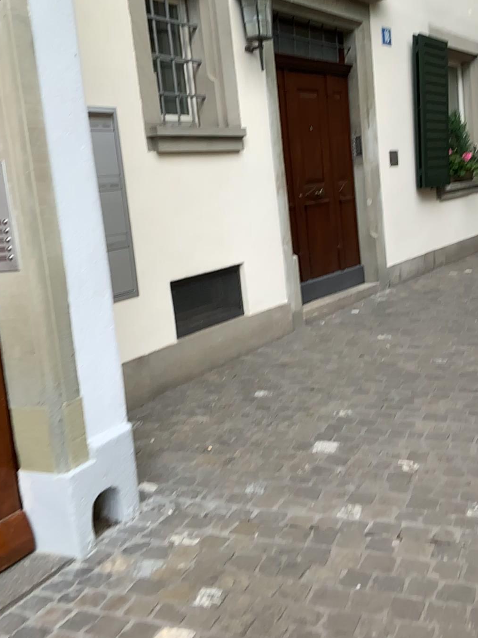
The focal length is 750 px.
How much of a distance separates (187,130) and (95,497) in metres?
2.50

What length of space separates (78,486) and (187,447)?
0.97 m

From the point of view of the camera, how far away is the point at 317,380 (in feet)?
14.6

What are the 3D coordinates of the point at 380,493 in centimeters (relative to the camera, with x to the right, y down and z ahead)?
(55, 67, 295)

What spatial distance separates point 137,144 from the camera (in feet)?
13.6

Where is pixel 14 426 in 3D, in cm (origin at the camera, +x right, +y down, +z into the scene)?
(-75, 36, 259)

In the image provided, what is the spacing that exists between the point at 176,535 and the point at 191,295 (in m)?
2.23

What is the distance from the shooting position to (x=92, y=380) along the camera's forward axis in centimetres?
276

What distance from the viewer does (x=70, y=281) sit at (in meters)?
2.66

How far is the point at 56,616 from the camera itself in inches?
92.0

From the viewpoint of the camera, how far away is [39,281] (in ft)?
8.44

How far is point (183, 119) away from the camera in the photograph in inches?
182

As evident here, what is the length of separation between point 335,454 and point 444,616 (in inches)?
49.0

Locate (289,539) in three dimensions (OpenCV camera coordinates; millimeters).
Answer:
(176, 754, 2659)

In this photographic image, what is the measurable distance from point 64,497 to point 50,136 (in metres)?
1.23

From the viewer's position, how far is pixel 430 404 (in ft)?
12.8

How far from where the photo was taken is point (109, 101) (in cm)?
401
